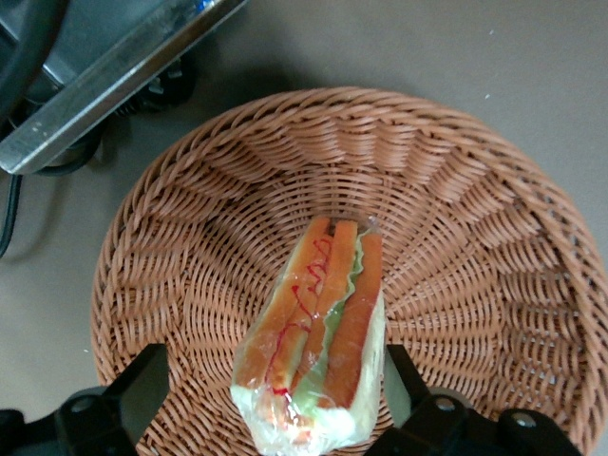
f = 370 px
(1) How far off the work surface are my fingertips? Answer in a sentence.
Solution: The drop is 9.8 cm.
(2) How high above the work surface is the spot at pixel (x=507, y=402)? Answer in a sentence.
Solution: Its height is 2.6 cm.
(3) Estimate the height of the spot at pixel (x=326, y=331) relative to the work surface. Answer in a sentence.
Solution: Its height is 10.5 cm.
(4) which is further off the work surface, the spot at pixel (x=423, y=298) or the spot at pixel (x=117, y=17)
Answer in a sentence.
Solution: The spot at pixel (x=117, y=17) is higher.
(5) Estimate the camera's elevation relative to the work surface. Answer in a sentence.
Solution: The camera is at 24.6 cm.
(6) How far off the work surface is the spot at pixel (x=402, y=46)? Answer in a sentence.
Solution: Its height is 0.0 cm.
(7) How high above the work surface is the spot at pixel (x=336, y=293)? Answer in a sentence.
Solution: Its height is 8.5 cm.
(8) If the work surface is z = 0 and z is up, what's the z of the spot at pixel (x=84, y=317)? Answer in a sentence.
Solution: Its height is 0.0 cm.
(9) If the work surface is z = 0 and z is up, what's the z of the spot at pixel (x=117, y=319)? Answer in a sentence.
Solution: It's 4.7 cm up.
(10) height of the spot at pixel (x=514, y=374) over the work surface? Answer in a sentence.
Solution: Its height is 2.4 cm.
